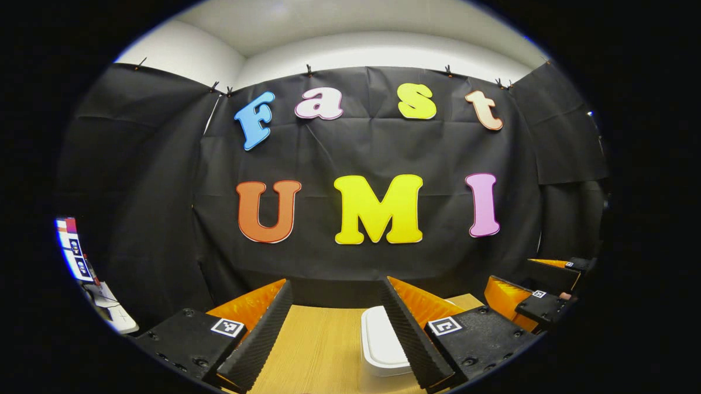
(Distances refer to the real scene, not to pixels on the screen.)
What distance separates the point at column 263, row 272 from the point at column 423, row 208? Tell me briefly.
Around 706 millimeters.

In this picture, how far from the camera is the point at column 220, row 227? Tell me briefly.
About 686 millimeters.

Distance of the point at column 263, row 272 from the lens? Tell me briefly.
Approximately 659 millimeters.

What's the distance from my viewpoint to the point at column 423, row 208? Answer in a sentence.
That's 671 millimeters.

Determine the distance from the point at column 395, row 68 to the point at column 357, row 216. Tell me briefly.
Just about 834 millimeters.

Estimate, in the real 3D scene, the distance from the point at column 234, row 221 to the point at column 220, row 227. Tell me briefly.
Roughly 98 millimeters.

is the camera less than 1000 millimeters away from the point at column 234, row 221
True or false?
true

